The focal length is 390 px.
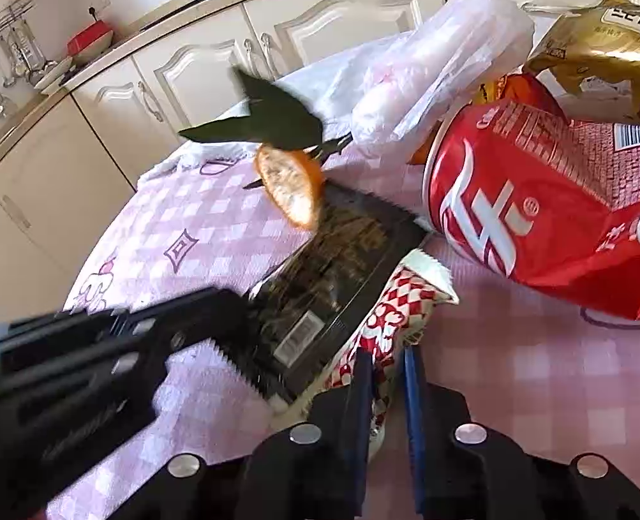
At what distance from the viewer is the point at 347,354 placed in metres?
0.133

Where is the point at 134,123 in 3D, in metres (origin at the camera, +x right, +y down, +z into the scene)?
(-0.594, -0.417, 1.089)

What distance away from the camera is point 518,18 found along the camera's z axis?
12.9 cm

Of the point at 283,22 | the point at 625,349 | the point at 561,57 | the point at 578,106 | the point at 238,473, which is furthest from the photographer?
the point at 283,22

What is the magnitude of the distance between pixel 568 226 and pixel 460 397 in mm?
55

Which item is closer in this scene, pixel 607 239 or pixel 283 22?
pixel 607 239

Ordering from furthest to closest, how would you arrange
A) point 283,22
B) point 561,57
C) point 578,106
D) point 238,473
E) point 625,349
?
point 283,22, point 578,106, point 561,57, point 625,349, point 238,473

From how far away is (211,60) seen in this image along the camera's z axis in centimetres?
82.3

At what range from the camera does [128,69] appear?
3.020ft

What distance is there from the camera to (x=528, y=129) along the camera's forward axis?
109 millimetres

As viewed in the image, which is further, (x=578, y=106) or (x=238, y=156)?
(x=238, y=156)

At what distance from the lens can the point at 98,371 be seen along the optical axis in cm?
9.6

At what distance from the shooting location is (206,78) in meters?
0.873

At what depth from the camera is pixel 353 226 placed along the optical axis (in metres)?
0.166

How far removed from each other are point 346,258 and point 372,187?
5.3 centimetres

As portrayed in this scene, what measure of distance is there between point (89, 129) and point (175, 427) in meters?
1.386

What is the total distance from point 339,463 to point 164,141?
1217 millimetres

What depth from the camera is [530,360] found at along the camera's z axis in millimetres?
111

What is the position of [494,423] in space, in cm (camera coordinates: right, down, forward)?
(5.1, 5.0, 10.4)

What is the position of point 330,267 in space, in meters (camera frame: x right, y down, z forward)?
(0.004, 0.003, 0.159)

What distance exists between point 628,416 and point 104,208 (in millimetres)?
1498

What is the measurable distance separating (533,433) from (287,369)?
0.089 meters

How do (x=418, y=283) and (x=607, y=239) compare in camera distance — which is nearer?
(x=607, y=239)
